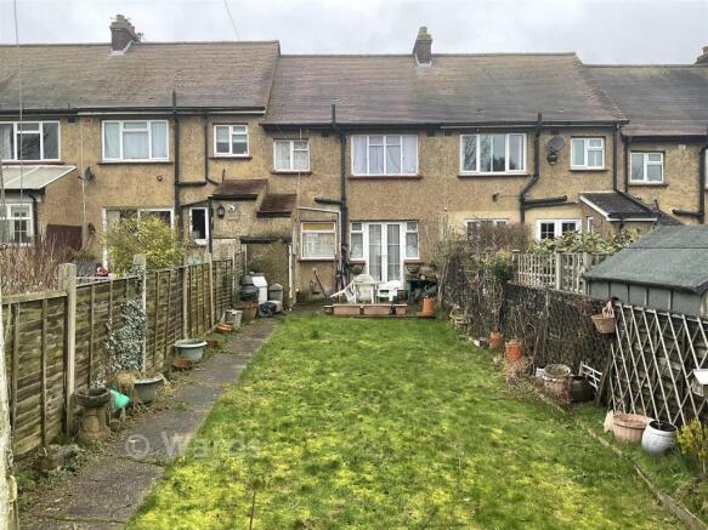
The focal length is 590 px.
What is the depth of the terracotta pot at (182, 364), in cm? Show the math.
Edge pixels: (172, 362), (193, 367)
Actual size ≈ 29.8 cm
Apparent size = sqrt((193 - 172)^2 + (367 - 362)^2) = 22 px
Distance = focal length * actual size / apparent size = 590 * 29.8 / 22 = 799.2 cm
